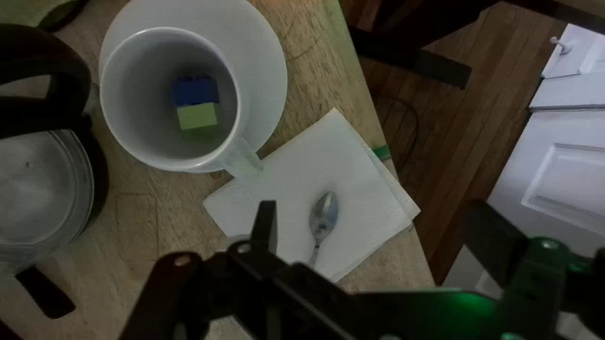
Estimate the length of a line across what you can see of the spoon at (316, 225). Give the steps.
Physical size ≈ 2.3 cm
Endpoints: (309, 222), (330, 231)
Apparent size = √((330 − 309)² + (231 − 222)²) = 23 px
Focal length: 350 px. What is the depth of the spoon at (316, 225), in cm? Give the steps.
Depth = focal length × physical size / apparent size = 350 × 2.3 / 23 = 35.0 cm
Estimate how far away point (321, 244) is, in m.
0.365
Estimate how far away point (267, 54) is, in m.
0.322
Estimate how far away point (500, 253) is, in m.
0.130
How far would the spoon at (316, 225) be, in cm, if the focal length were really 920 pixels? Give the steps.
Depth = focal length × physical size / apparent size = 920 × 2.3 / 23 = 92.0 cm
